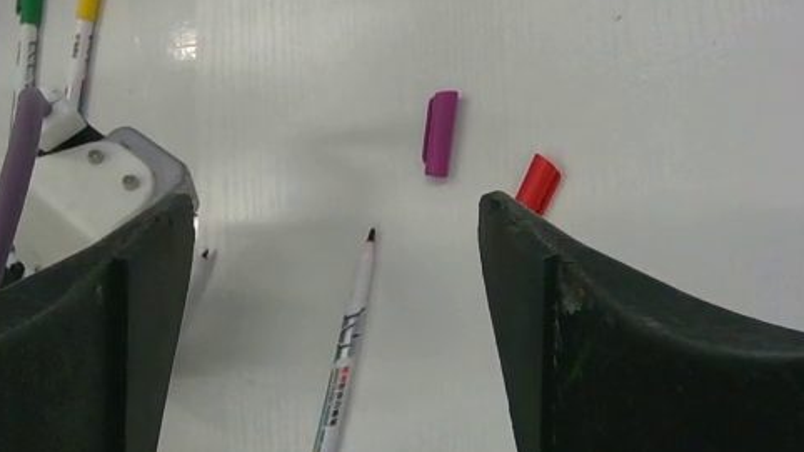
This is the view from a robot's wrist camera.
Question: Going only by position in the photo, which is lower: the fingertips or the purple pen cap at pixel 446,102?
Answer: The fingertips

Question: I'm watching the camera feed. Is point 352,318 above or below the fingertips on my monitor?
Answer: Below

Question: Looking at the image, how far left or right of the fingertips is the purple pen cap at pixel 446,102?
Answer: 52 mm right

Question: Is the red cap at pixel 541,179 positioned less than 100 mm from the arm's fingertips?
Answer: No

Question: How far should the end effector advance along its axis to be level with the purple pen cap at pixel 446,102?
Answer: Around 128 mm

